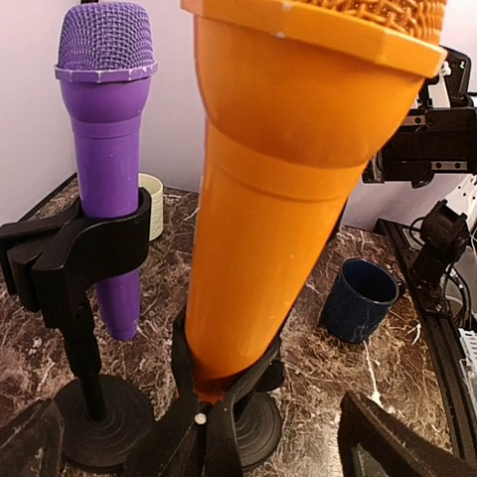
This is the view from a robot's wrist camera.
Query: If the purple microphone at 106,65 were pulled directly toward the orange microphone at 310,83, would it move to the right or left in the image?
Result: right
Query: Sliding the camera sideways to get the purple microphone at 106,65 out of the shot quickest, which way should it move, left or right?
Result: right
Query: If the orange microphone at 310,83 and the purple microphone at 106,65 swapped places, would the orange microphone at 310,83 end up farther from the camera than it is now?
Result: yes
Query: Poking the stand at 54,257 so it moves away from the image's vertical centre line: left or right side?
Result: right
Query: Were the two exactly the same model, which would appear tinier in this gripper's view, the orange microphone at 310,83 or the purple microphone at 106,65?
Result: the purple microphone
